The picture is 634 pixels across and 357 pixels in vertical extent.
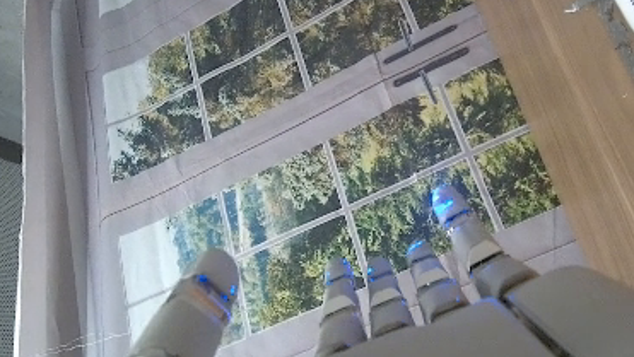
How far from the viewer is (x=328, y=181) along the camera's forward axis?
0.607m

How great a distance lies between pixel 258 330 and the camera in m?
0.565

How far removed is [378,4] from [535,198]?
1.314 ft

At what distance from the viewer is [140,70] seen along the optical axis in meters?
0.844

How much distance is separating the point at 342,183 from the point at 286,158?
4.31 inches

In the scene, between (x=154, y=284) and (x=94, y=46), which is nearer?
(x=154, y=284)

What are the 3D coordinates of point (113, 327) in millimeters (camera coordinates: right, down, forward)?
(-322, 225, 656)

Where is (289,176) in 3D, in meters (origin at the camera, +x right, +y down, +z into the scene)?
(-0.039, 0.001, 0.637)

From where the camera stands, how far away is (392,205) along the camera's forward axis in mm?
557

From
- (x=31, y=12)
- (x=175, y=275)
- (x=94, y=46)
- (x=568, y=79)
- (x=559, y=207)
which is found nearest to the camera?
(x=568, y=79)

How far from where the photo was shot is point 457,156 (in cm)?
54.5

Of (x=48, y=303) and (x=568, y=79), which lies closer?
(x=568, y=79)

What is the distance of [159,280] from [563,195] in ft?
2.028

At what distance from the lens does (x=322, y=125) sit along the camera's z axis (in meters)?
0.647

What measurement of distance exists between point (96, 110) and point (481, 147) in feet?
2.396

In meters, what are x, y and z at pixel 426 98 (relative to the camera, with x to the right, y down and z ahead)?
(0.172, -0.112, 0.592)

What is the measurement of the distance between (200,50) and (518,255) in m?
0.660

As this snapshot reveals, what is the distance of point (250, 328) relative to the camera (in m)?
0.571

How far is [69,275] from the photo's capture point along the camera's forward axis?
2.353 feet

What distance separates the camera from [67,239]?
747 millimetres

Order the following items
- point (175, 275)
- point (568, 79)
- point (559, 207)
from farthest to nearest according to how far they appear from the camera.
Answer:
point (175, 275), point (559, 207), point (568, 79)

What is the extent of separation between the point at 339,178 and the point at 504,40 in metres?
0.294
